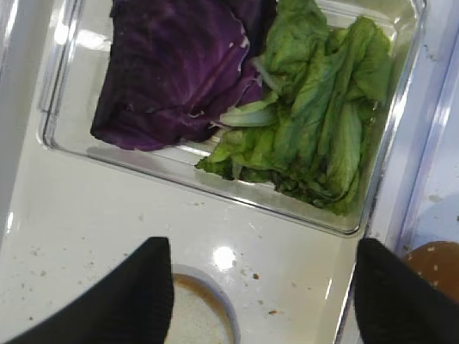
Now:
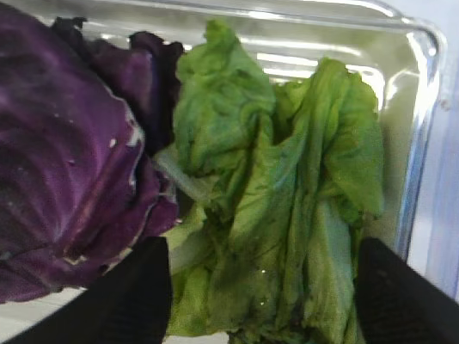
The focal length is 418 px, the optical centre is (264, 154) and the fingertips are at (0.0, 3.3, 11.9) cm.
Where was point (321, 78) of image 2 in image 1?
[357, 26]
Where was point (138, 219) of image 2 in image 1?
[238, 94]
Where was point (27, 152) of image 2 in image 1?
[177, 46]
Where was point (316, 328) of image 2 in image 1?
[333, 180]
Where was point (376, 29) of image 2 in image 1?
out of view
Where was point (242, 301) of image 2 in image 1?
[293, 150]
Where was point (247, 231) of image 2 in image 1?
[303, 106]
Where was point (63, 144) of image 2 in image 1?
[199, 44]
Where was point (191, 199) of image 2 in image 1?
[269, 88]
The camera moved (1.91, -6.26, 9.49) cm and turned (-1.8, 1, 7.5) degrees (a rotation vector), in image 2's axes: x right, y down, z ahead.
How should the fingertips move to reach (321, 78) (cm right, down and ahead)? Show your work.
Same point in image 1: (357, 26)
Lens distortion: small
Without the rotation = (357, 26) rotated by (1.8, -1, -7.5) degrees = (332, 1)
Disparity in y = 1 − 78 = -77 px
Pixels from centre = 1 − 154 = -153 px
Depth = (focal length × move down − pixels from centre × move ahead) / disparity = (418 × (-6.26) − (-153) × 9.49) / (-77) = (-2616.68 − (-1451.97)) / (-77) = -1164.71 / (-77) = 15.1 cm
Right of the camera = (x − centre x) × depth / focal length = (321 − 264) × 15.1 / 418 = 2.1 cm
Down from the camera = (y − centre y) × depth / focal length = (78 − 154) × 15.1 / 418 = -2.7 cm
Offset = (right, down, depth) − fingertips = (2.1, -2.7, 15.1) − (0.0, 3.3, 11.9) = (2.1, -6.0, 3.2) cm
Between the fingers? no
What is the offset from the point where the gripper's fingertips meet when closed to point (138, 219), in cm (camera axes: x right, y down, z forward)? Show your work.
Same point in image 1: (238, 94)
Lens distortion: small
Without the rotation = (238, 94) rotated by (1.8, -1, -7.5) degrees = (222, 85)
Disparity in y = 85 − 219 = -134 px
Pixels from centre = 85 − 154 = -69 px
Depth = (focal length × move down − pixels from centre × move ahead) / disparity = (418 × (-6.26) − (-69) × 9.49) / (-134) = (-2616.68 − (-654.81)) / (-134) = -1961.87 / (-134) = 14.6 cm
Right of the camera = (x − centre x) × depth / focal length = (138 − 264) × 14.6 / 418 = -4.4 cm
Down from the camera = (y − centre y) × depth / focal length = (219 − 154) × 14.6 / 418 = 2.3 cm
Offset = (right, down, depth) − fingertips = (-4.4, 2.3, 14.6) − (0.0, 3.3, 11.9) = (-4.4, -1.0, 2.7) cm
Between the fingers? no
